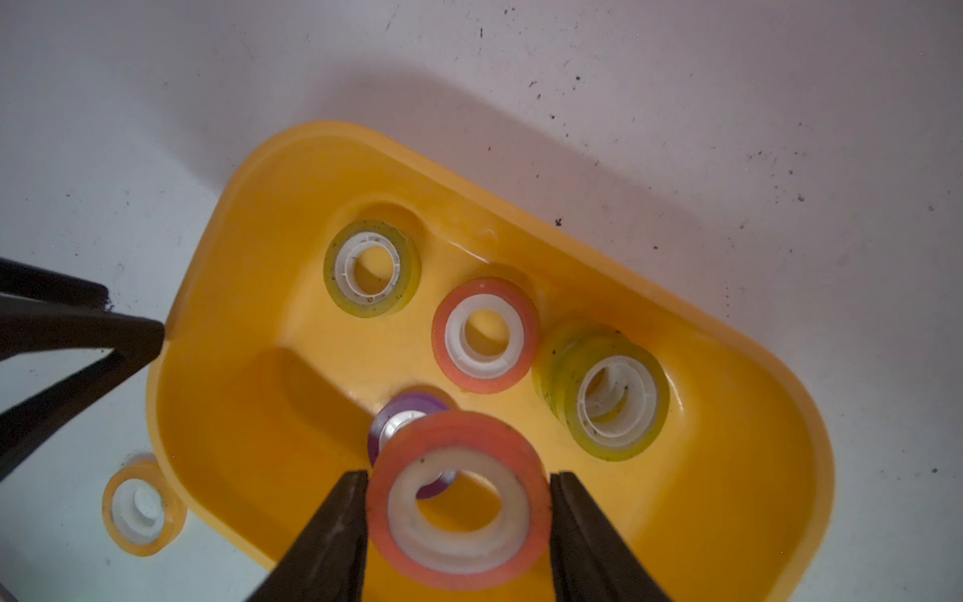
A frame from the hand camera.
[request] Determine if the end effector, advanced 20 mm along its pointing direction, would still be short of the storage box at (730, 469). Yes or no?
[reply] Yes.
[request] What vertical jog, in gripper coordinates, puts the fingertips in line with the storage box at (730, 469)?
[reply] Down 3.6 cm.
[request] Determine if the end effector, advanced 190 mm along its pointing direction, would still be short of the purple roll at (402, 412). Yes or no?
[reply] No.
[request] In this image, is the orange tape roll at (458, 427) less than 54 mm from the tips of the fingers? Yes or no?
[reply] Yes.
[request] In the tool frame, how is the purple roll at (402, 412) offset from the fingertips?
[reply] Left 3.8 cm; down 4.7 cm; forward 7.8 cm.
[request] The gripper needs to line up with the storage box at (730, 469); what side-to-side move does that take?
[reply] Right 11.1 cm.
